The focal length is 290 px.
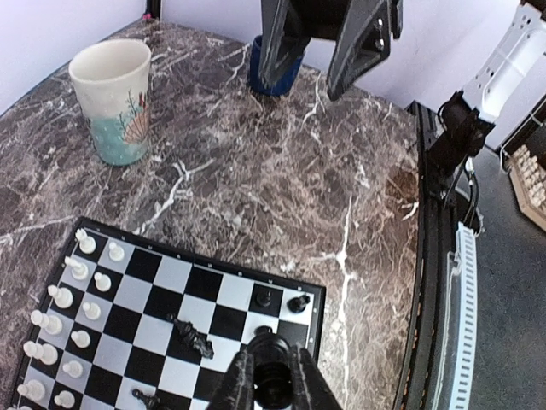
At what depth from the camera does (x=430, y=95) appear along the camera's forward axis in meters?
0.60

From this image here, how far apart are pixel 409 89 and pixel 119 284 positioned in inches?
27.69

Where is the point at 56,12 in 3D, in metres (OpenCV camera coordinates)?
(-0.404, -0.374, 0.378)

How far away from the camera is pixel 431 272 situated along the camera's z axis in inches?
14.13

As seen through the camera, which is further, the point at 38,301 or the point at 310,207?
the point at 310,207

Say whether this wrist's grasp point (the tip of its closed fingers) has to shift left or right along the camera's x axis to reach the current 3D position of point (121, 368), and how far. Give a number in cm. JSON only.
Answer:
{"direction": "left", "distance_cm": 13.1}

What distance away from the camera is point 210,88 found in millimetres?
469

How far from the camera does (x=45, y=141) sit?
340 mm

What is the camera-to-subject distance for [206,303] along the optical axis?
0.873 ft

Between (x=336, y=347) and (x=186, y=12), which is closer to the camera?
(x=336, y=347)

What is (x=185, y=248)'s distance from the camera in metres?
0.31

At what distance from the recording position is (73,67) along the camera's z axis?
0.796 ft

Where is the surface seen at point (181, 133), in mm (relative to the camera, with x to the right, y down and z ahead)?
(-120, -103, 398)

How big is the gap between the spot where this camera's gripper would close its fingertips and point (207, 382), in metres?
0.18

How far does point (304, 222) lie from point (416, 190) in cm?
22.6

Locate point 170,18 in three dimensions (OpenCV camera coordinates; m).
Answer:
(-0.262, -0.515, 0.662)

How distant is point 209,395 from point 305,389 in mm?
204

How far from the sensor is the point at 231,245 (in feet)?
1.06

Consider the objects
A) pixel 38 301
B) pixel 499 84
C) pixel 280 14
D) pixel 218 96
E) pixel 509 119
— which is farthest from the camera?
pixel 509 119

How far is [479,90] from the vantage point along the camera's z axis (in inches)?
13.27

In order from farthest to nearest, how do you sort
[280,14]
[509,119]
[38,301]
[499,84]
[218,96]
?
1. [509,119]
2. [218,96]
3. [499,84]
4. [38,301]
5. [280,14]

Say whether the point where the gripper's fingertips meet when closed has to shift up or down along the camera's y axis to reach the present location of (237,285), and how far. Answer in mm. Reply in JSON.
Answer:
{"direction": "down", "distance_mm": 25}

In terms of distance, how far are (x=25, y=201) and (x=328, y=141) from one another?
452 millimetres

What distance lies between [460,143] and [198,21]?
66.9cm

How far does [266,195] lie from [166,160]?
0.457 feet

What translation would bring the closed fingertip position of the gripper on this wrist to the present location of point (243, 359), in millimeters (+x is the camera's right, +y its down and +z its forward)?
(-9, -6, -9)

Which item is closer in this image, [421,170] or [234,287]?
[234,287]
